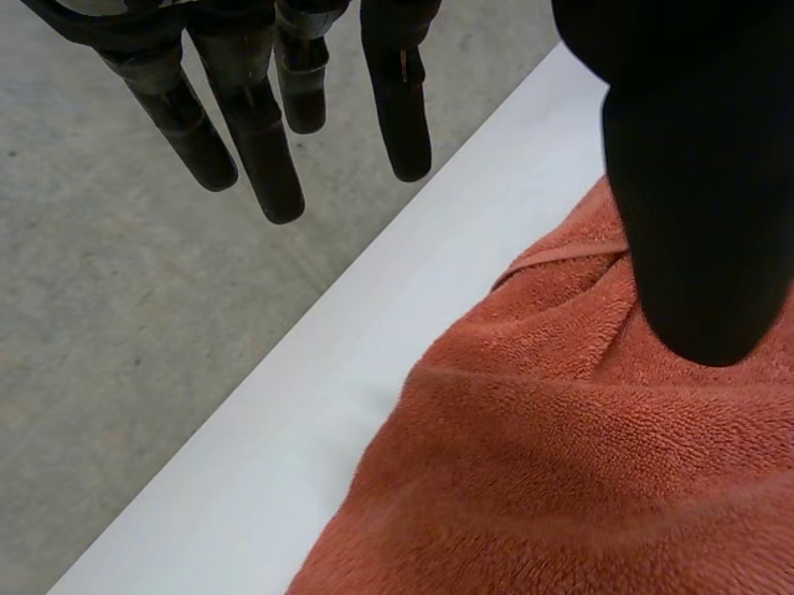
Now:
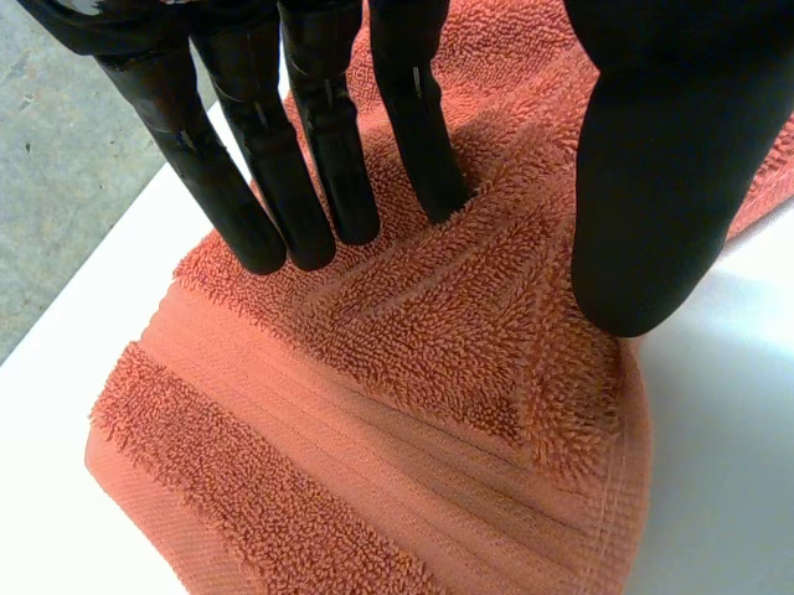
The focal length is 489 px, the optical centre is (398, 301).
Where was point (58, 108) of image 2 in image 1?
[169, 329]
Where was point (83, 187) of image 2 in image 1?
[176, 396]
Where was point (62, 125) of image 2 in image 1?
[169, 343]
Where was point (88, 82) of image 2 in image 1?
[198, 306]
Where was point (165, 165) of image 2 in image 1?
[250, 376]
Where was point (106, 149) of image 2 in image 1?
[201, 362]
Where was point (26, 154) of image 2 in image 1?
[135, 369]
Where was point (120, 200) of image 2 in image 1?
[206, 407]
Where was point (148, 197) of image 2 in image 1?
[231, 410]
